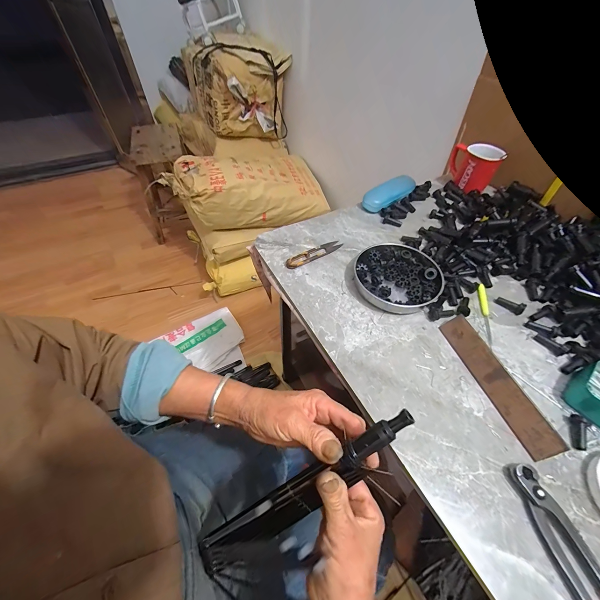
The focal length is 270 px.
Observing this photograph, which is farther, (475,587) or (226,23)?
(226,23)

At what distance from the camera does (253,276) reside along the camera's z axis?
136.8 cm

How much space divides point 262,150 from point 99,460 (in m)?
1.631

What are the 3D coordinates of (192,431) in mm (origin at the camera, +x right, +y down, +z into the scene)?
(-189, 231, 473)

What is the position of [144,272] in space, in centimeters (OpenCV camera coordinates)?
(-89.2, -15.9, 153.9)

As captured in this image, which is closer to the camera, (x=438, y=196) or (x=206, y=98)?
(x=438, y=196)

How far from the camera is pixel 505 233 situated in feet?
1.694

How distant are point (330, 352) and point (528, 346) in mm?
292

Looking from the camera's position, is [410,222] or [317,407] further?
[410,222]

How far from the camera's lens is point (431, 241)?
519 millimetres

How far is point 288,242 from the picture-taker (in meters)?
0.516

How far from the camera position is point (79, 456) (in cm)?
19.7

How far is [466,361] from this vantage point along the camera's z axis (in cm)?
37.1

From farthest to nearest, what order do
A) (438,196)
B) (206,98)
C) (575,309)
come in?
(206,98), (438,196), (575,309)

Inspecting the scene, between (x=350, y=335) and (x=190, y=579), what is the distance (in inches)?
12.73

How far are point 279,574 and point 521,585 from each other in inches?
10.41

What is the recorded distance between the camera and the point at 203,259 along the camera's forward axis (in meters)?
1.570

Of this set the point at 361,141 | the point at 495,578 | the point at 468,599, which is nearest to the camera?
the point at 495,578

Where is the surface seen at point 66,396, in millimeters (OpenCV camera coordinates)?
(-172, 72, 198)

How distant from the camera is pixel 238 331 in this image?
1255 mm

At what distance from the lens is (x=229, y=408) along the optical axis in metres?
0.294

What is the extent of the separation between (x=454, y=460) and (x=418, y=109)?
1.794 m

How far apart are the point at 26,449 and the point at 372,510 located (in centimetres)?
27.3
